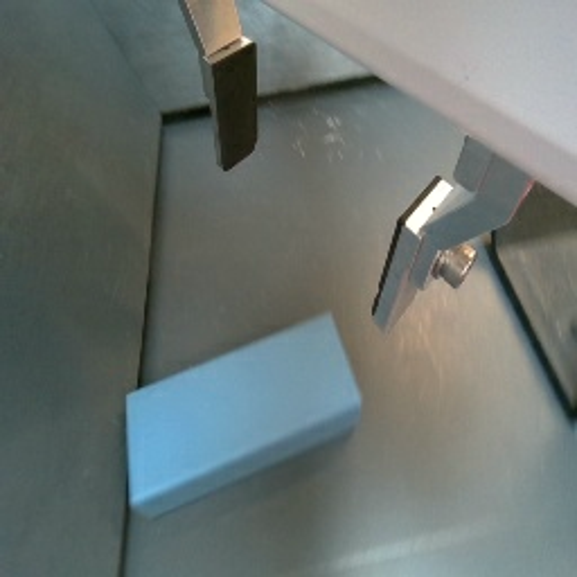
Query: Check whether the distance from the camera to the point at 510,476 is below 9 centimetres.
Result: No
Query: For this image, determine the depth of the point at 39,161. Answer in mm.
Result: 185
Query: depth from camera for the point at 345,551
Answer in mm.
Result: 149
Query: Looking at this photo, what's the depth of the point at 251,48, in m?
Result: 0.155
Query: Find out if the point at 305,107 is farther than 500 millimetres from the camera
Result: No
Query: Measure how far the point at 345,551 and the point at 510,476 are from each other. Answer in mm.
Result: 79
